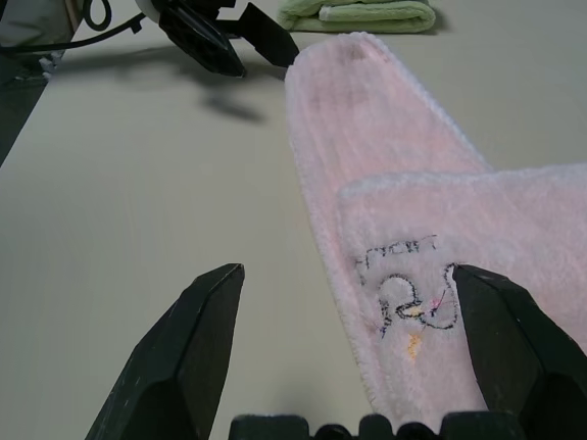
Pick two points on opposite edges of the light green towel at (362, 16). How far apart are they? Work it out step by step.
Actual span ≈ 16.7 cm
Edges: (278, 16), (435, 16)
Apparent span = 435 - 278 = 157 px
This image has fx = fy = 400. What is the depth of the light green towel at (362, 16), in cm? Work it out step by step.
Distance = focal length * actual span / apparent span = 400 * 16.7 / 157 = 42.5 cm
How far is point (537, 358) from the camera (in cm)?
8.0
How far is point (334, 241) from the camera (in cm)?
21.2
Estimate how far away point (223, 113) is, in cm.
30.5
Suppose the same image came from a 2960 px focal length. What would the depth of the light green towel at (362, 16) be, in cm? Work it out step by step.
Distance = focal length * actual span / apparent span = 2960 * 16.7 / 157 = 314.9 cm
